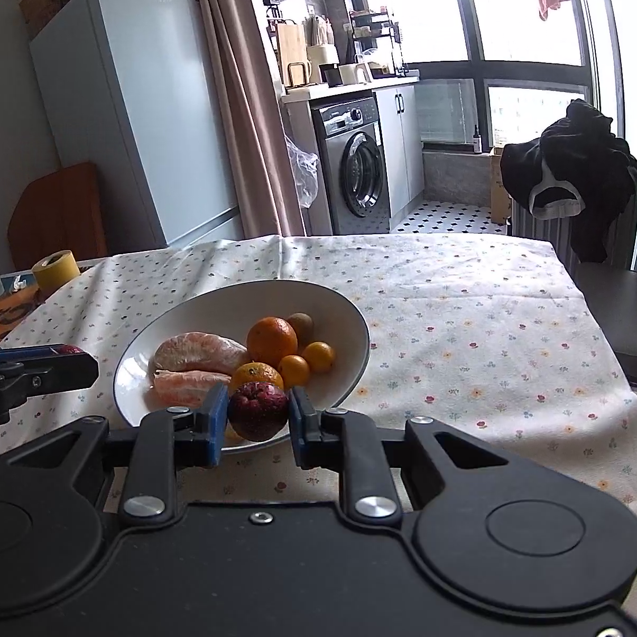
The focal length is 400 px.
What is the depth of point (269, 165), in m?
1.308
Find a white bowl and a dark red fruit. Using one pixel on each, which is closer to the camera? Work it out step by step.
White bowl: pixel (227, 311), depth ≈ 38.4 cm
Dark red fruit: pixel (259, 404), depth ≈ 12.6 cm
Depths: 12.6 < 38.4
Answer: dark red fruit
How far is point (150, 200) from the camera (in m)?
1.074
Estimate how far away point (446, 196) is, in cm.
254.2
